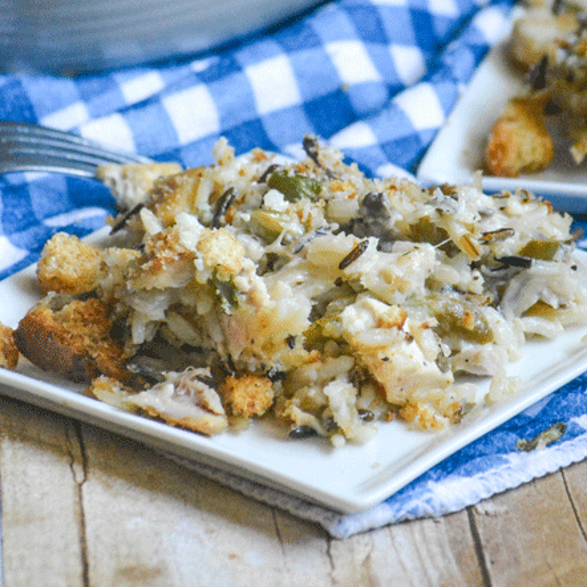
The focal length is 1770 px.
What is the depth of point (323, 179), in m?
0.418
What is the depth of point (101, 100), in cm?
50.4
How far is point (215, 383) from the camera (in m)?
0.382
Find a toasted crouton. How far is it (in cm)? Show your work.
Location: (71, 340)
Edge pixels: (19, 323), (122, 359)
Apparent size = sqrt((122 - 19)**2 + (359 - 323)**2) = 109 px
True size ~ 2.4 cm
Distance from the camera = focal length * true size / apparent size = 1770 * 2.4 / 109 = 39.0 cm
